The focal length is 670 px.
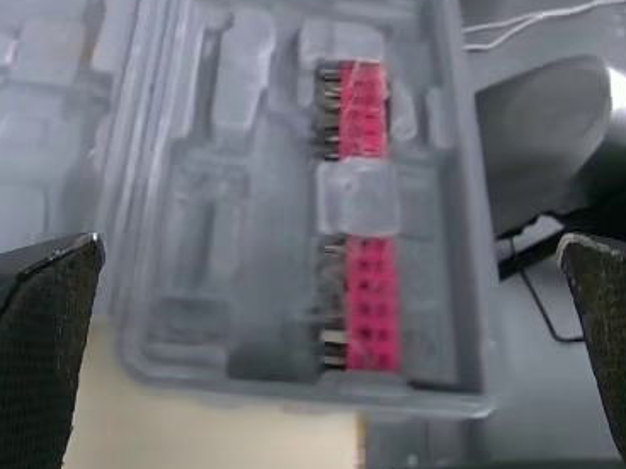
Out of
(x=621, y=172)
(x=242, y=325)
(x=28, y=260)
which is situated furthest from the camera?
(x=621, y=172)

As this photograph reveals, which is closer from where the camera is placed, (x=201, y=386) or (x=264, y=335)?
(x=201, y=386)

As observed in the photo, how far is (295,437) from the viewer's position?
20.8cm

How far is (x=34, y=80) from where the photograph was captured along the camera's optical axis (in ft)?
0.795

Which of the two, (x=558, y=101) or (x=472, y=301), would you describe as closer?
(x=472, y=301)

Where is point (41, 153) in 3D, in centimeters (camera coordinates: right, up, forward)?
(-9.6, 2.9, 22.9)

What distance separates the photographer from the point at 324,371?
21.2 centimetres

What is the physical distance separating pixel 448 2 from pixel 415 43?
24 mm

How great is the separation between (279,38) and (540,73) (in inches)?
8.20

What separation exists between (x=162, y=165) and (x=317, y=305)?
0.070 m

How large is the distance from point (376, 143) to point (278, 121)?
0.126 feet

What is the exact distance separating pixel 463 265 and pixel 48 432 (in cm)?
18.1

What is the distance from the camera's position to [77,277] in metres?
0.088

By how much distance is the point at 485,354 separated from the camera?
21.8 cm

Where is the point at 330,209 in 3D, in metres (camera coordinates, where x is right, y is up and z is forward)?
(0.006, 0.009, 0.231)

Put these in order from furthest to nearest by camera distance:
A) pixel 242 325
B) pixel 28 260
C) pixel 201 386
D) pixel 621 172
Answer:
pixel 621 172 > pixel 242 325 > pixel 201 386 > pixel 28 260

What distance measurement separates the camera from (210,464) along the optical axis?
0.654 ft

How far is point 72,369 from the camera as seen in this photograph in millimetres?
87

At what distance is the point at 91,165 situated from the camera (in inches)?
8.92

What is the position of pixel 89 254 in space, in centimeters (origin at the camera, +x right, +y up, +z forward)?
(-3.2, -0.3, 9.3)

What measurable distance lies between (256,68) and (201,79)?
0.070 ft

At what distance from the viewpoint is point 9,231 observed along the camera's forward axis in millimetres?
211
